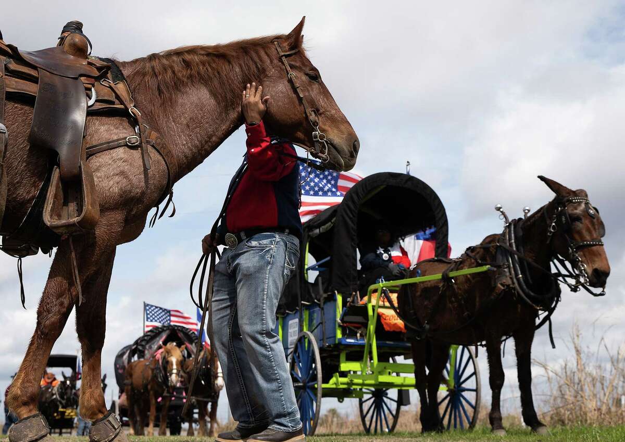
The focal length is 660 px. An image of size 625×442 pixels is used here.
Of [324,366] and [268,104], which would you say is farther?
[324,366]

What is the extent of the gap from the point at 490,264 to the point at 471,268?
0.69 ft

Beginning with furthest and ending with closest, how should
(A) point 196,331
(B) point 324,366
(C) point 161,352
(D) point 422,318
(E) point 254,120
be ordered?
(A) point 196,331 > (C) point 161,352 > (B) point 324,366 > (D) point 422,318 > (E) point 254,120

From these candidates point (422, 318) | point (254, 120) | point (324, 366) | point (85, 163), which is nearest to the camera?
point (85, 163)

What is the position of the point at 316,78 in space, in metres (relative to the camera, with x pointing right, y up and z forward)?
(0.02, 0.82, 3.78)

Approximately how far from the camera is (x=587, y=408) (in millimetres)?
8086

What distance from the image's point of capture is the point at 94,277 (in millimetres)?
3299

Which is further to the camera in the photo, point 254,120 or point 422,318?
point 422,318

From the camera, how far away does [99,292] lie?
3387 mm

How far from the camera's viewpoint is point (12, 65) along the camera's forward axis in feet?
9.73

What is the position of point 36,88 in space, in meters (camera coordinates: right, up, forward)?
(-1.25, 0.60, 2.99)

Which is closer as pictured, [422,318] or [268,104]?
[268,104]

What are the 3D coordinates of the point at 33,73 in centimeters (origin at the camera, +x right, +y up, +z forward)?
(-128, 68, 301)

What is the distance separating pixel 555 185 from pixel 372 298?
9.55ft

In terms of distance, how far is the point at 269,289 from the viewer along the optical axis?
347 centimetres

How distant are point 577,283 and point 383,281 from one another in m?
2.83

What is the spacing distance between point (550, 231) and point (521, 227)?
0.45m

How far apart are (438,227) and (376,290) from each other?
53.1 inches

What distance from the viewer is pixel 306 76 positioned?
3734 mm

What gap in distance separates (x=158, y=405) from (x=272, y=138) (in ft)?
54.7

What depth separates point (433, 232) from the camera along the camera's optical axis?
405 inches

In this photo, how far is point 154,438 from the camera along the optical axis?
6348 mm

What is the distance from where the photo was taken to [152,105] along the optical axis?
11.2 feet
